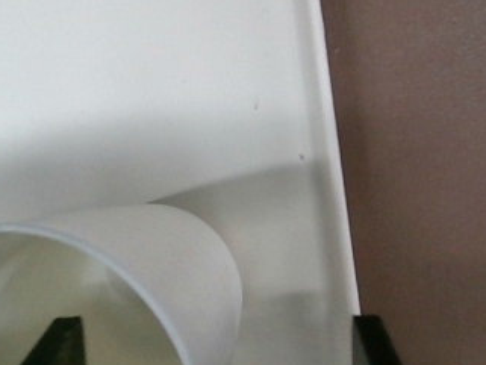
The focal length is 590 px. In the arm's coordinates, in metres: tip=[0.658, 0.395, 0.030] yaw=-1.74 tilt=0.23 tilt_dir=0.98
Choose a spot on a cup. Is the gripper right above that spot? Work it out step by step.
Cup: pixel (174, 279)
Spot straight below the gripper: (227, 316)
Offset right in the picture ≈ 0.000 m
Offset up in the picture ≈ 0.025 m
Picture right, in the arm's axes = (cos(yaw), sin(yaw)) = (cos(-1.74), sin(-1.74)) = (-0.168, -0.986)
Picture up, in the arm's axes = (-sin(yaw), cos(yaw)) = (0.986, -0.168)
Move = offset right × picture right + offset up × picture up = 0.000 × (-0.168, -0.986) + 0.025 × (0.986, -0.168) = (0.025, -0.004) m
New position = tip + move = (0.658, 0.395) + (0.025, -0.004) = (0.683, 0.391) m
Length of the move = √(0.025² + (-0.004)²) = 0.025 m
Lined up (within 0.02 m)? 0.025 ≥ 0.02, so no
